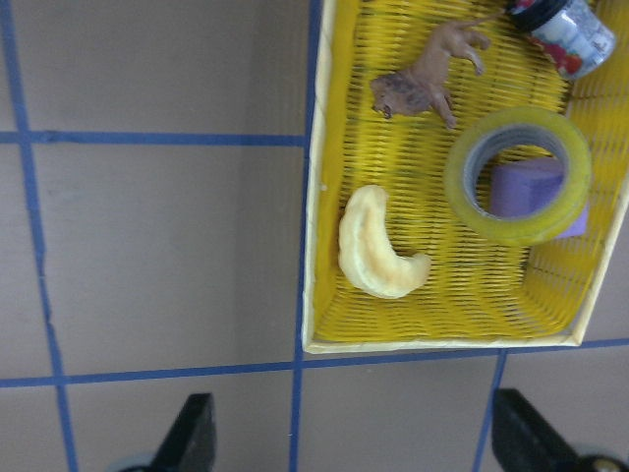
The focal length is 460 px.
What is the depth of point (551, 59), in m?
0.389
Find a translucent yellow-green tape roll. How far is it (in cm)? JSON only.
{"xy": [507, 128], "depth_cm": 37.8}
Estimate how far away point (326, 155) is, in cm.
35.4
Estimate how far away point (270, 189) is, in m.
0.419
